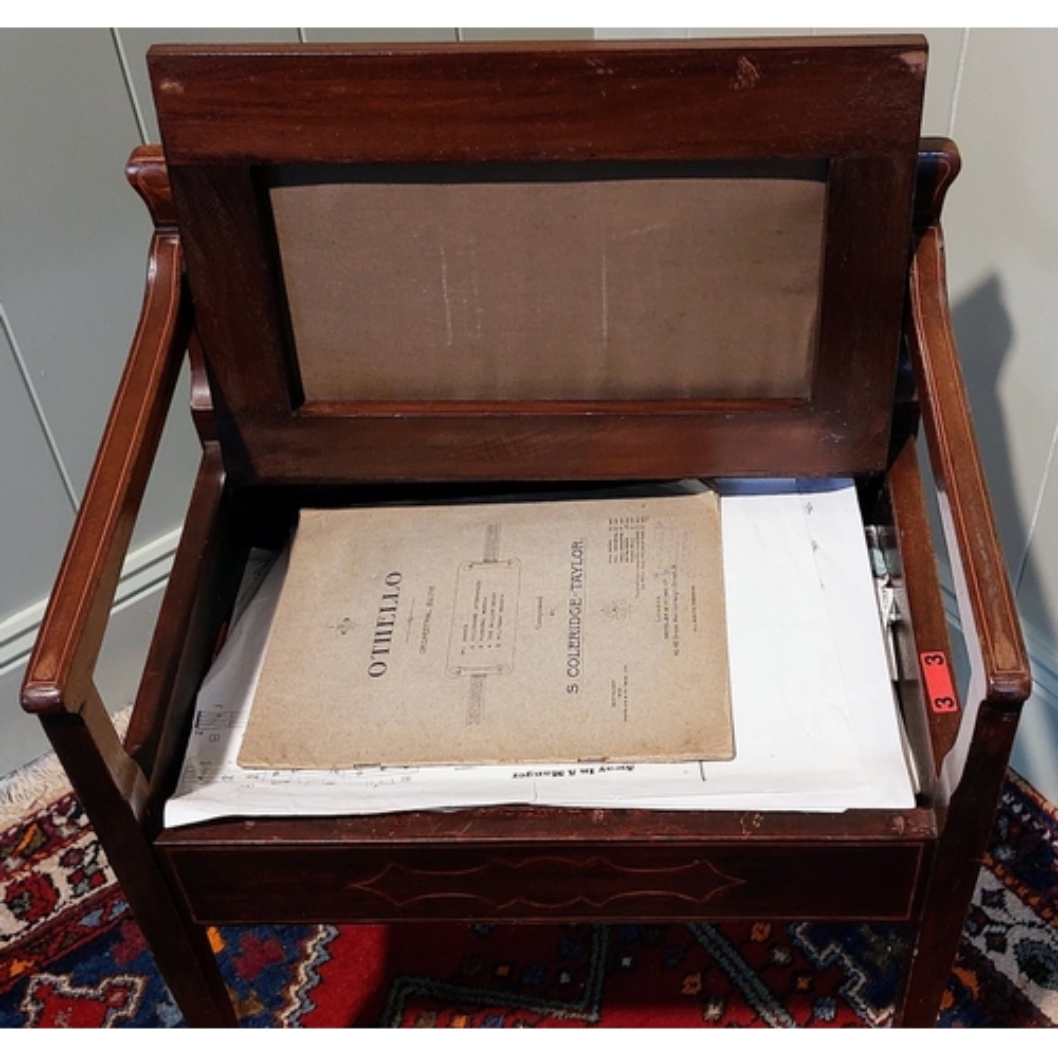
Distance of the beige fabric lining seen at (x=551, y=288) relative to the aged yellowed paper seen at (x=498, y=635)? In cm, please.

about 22.6 centimeters

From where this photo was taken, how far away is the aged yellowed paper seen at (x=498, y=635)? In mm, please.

about 1304 millimeters

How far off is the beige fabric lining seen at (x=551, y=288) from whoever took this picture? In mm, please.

about 1292 millimeters

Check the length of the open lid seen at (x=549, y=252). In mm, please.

about 453 millimeters

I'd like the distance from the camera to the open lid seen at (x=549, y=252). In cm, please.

about 127.6 centimeters

